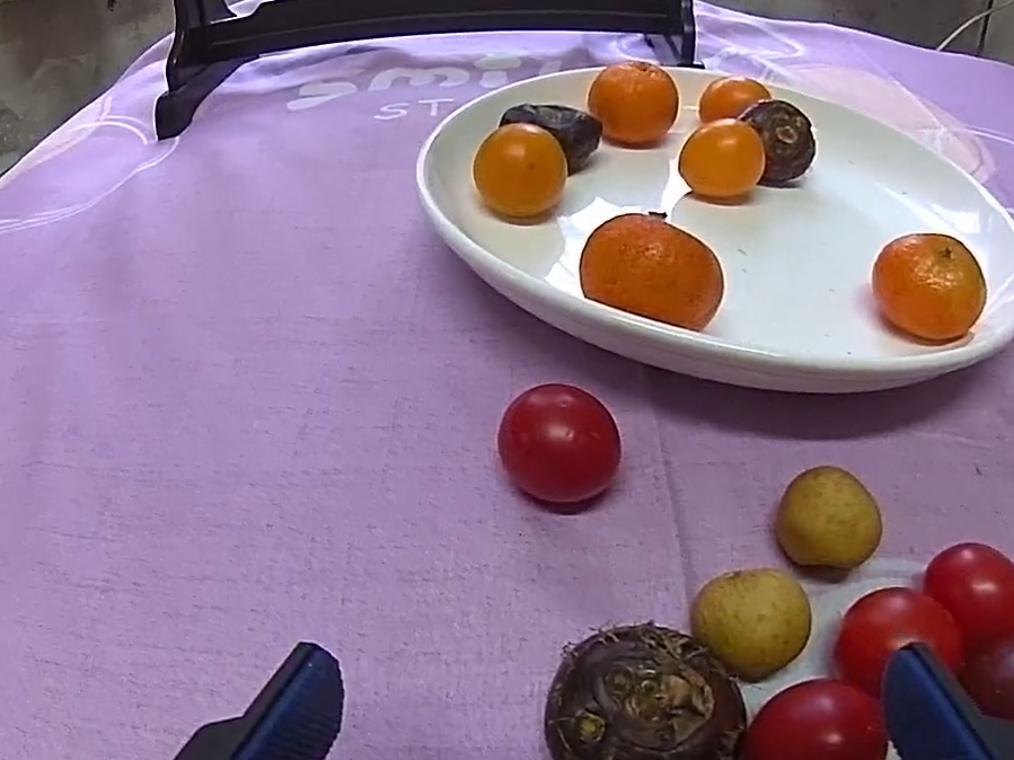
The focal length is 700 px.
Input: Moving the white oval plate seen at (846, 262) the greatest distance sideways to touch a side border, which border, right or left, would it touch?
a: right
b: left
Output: b
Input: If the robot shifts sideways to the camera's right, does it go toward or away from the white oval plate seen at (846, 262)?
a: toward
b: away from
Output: a
